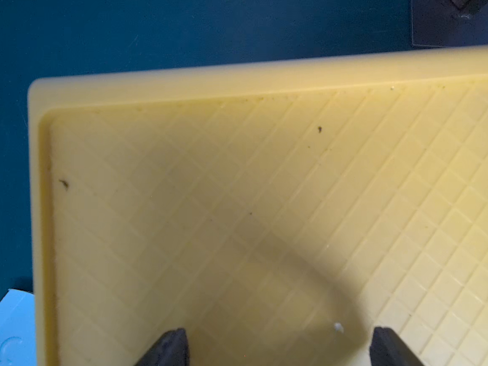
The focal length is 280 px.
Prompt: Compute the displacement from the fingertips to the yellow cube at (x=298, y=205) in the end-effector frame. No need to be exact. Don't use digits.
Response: right: zero inches; up: one inch; forward: one inch

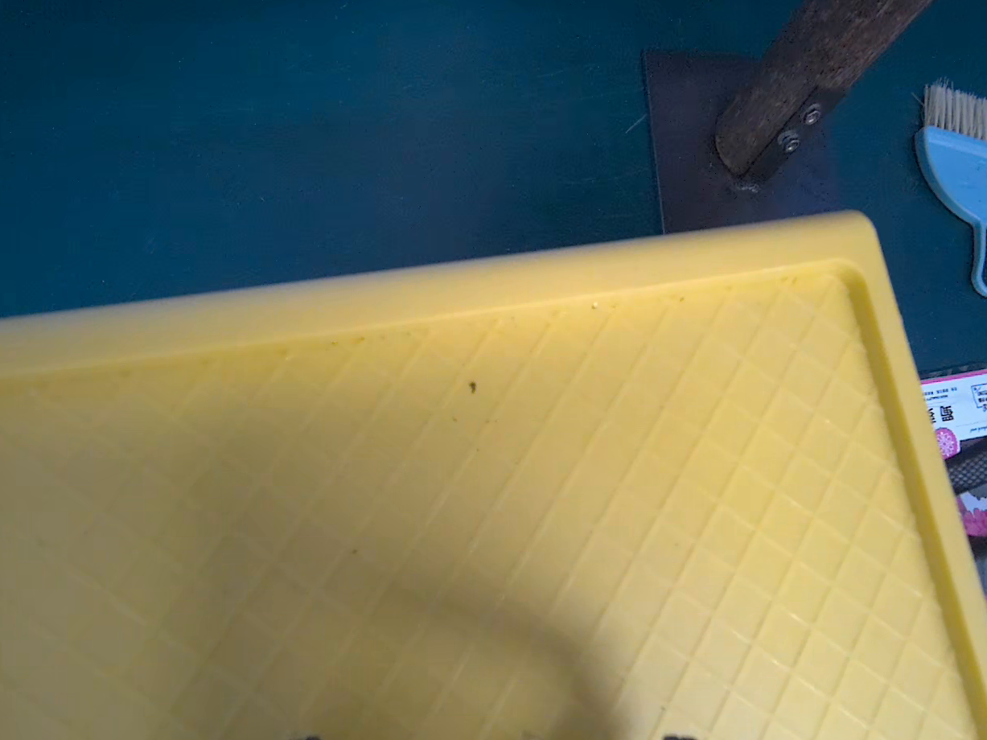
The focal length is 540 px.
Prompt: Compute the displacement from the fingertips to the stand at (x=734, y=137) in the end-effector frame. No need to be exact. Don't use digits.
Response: right: six inches; up: three inches; forward: thirteen inches

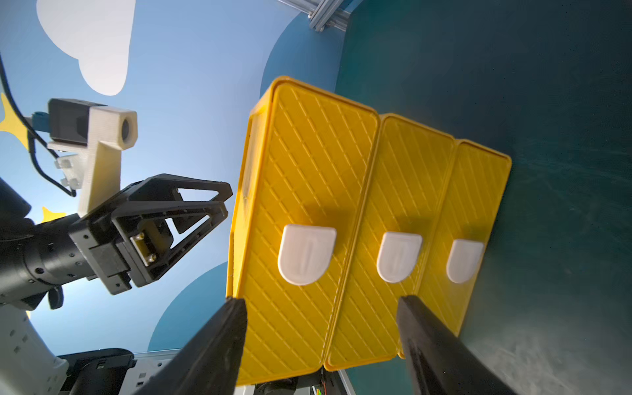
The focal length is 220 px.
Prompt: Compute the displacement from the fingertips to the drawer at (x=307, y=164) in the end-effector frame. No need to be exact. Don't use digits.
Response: left: zero inches; up: two inches; forward: three inches

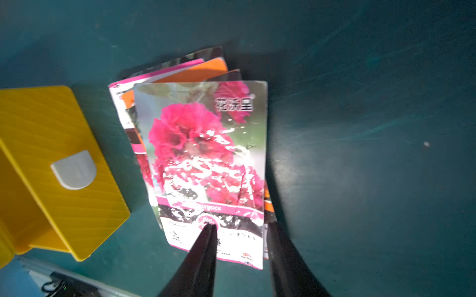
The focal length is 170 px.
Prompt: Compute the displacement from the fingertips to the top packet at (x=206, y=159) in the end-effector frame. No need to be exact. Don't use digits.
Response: left: one inch; up: zero inches; forward: two inches

